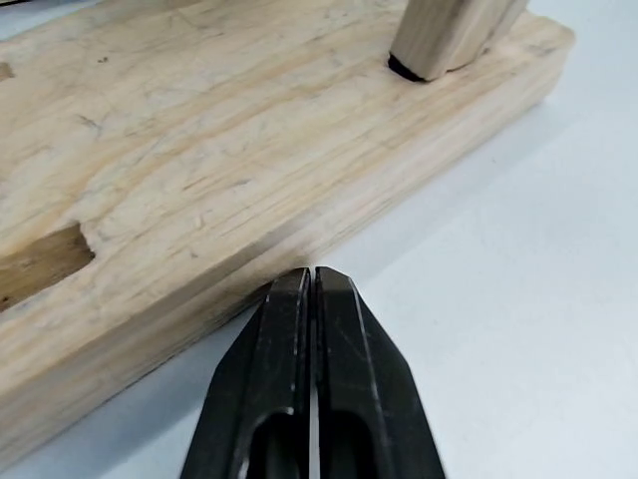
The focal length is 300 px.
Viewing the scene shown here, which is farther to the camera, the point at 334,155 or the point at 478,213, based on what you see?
the point at 478,213

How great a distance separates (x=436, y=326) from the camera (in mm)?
90

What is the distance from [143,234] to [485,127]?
11.9cm

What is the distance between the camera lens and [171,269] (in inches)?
2.73

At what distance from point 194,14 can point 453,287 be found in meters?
0.139

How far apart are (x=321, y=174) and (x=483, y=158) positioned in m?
0.074

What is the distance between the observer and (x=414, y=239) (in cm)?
10.3

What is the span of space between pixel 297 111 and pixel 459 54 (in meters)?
0.054

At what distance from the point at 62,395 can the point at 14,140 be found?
76 mm

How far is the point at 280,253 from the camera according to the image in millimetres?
84

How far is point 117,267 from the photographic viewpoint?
2.71 inches

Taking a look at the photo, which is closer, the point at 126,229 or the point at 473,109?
the point at 126,229

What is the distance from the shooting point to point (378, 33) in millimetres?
111

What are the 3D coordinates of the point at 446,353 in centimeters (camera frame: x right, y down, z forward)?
(3.7, 2.7, 8.6)

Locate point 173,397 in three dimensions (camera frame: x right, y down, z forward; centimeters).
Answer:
(-3.8, 3.7, 8.2)

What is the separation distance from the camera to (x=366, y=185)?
0.284ft

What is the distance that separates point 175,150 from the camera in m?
0.086

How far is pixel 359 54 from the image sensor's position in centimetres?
10.6

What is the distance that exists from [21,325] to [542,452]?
12.3cm

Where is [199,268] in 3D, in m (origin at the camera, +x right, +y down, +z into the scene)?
(-0.027, 0.002, 0.069)
